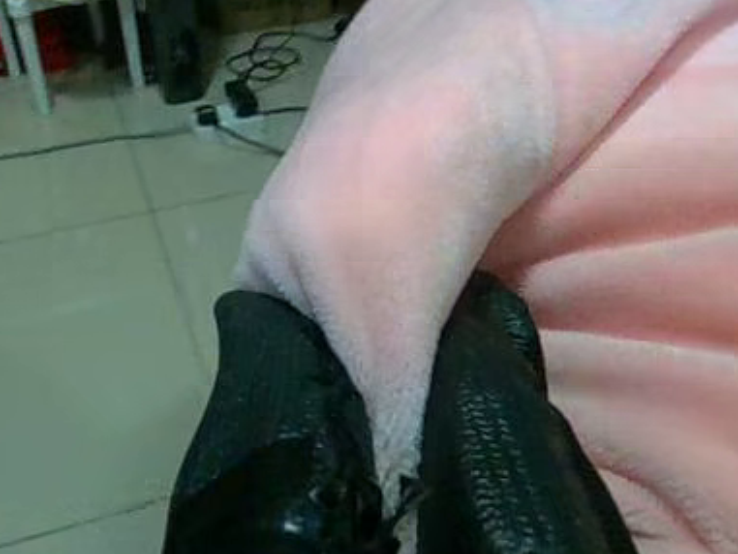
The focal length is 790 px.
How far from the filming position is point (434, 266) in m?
0.077

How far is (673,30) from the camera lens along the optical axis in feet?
0.333

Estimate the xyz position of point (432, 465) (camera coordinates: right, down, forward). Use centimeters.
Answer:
(0.5, 1.5, 6.5)

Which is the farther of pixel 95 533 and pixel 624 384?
pixel 95 533

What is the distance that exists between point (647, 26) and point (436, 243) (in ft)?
0.155

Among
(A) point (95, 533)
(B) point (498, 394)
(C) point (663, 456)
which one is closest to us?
(B) point (498, 394)

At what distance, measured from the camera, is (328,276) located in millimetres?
76

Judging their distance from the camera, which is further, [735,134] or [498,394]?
[735,134]

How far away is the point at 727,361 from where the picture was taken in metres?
0.089

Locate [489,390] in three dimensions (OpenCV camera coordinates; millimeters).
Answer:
(10, 9, 67)

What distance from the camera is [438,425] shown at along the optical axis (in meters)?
0.066

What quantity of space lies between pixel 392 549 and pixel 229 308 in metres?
0.029

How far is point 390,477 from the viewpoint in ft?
0.226

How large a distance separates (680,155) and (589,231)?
0.046 ft

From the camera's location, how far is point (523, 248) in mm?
102

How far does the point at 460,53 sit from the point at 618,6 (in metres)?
0.025

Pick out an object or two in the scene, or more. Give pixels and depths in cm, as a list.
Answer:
- pink pillow (647, 190): 9.9 cm

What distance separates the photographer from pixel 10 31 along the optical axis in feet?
5.017
